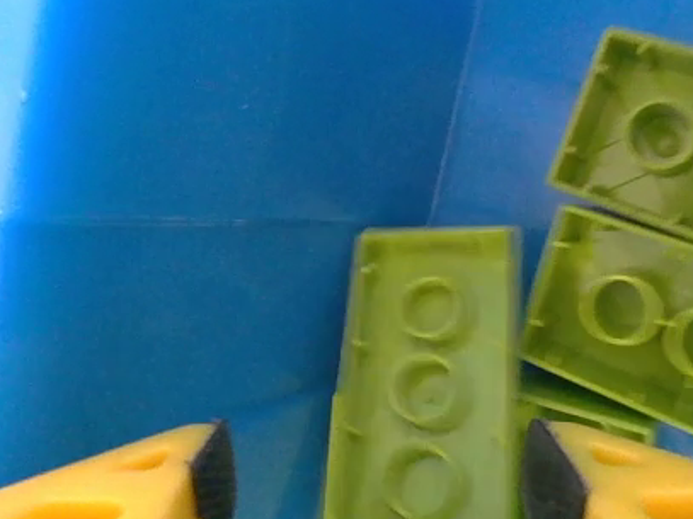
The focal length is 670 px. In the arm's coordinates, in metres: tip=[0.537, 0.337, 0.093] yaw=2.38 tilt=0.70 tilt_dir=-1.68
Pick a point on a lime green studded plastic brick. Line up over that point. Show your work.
Lime green studded plastic brick: pixel (424, 417)
Spot straight below the gripper: (460, 409)
Offset right in the image ≈ -0.006 m
Offset up in the image ≈ -0.001 m
Image right, in the arm's axes = (cos(yaw), sin(yaw)) = (cos(2.38), sin(2.38)) = (-0.724, 0.690)
Image up, in the arm's axes = (-sin(yaw), cos(yaw)) = (-0.690, -0.724)
Move = offset right · image right + offset up · image up = -0.006 · (-0.724, 0.690) + (-0.001) · (-0.690, -0.724) = (0.005, -0.003) m
Goal = tip + move = (0.537, 0.337) + (0.005, -0.003) = (0.542, 0.334) m
Distance to move = √(0.005² + (-0.003)²) = 0.006 m
Lined up to begin with (within 0.02 m)? 0.006 < 0.02, so yes
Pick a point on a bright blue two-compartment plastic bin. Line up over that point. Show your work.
Bright blue two-compartment plastic bin: pixel (188, 119)
Spot straight below the gripper: (460, 409)
Offset right in the image ≈ -0.022 m
Offset up in the image ≈ 0.047 m
Image right, in the arm's axes = (cos(yaw), sin(yaw)) = (cos(2.38), sin(2.38)) = (-0.724, 0.690)
Image up, in the arm's axes = (-sin(yaw), cos(yaw)) = (-0.690, -0.724)
Move = offset right · image right + offset up · image up = -0.022 · (-0.724, 0.690) + 0.047 · (-0.690, -0.724) = (-0.017, -0.049) m
Goal = tip + move = (0.537, 0.337) + (-0.017, -0.049) = (0.520, 0.288) m
Distance to move = √((-0.017)² + (-0.049)²) = 0.052 m
Lined up to begin with (within 0.02 m)? 0.052 ≥ 0.02, so no
